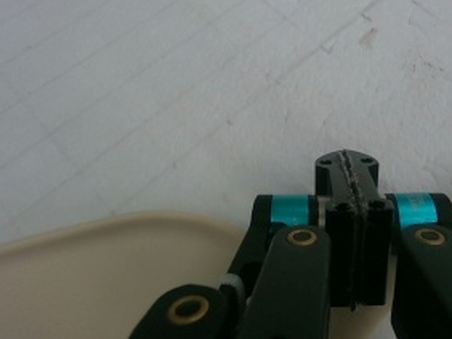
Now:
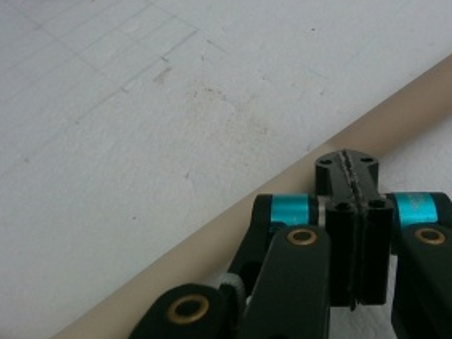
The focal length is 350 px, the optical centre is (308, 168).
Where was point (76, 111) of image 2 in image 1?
[272, 67]
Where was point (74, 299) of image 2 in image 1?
hidden
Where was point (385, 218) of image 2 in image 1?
on the gripper
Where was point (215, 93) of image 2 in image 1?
[437, 70]
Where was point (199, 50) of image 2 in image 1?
[405, 11]
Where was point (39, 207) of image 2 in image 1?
[259, 182]
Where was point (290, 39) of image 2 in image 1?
out of view
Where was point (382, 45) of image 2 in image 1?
out of view
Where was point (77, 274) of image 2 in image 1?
hidden
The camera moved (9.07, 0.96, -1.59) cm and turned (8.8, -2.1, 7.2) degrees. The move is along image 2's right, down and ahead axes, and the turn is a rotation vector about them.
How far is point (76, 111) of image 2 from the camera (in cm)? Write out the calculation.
Match in image 1: (272, 67)
Lens distortion: small
Without the rotation = (272, 67) rotated by (-8.8, 2.1, -7.2) degrees = (277, 128)
Shift in x = 277 - 76 = 201 px
Pixels from centre = 277 - 308 = -31 px
Depth = (focal length × move right - pixels from centre × move ahead) / shift = (350 × 9.07 - (-31) × (-1.59)) / 201 = (3174.5 - 49.29) / 201 = 3125.21 / 201 = 15.5 cm
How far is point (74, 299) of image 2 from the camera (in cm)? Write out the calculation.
Match in image 1: hidden, so can't triangulate
Depth ≈ 11.1 cm
